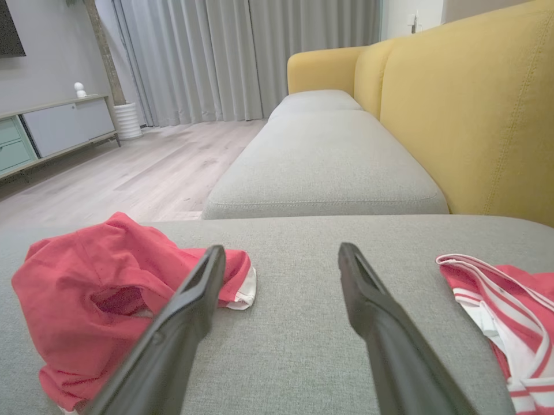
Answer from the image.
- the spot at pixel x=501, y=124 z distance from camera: 19 inches.
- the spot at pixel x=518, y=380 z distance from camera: 7 inches.
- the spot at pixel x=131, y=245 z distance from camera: 9 inches.
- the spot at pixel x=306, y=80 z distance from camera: 104 inches.
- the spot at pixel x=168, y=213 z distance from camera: 56 inches.
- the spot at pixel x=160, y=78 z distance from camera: 143 inches.
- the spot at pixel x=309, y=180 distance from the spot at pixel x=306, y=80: 89 inches.
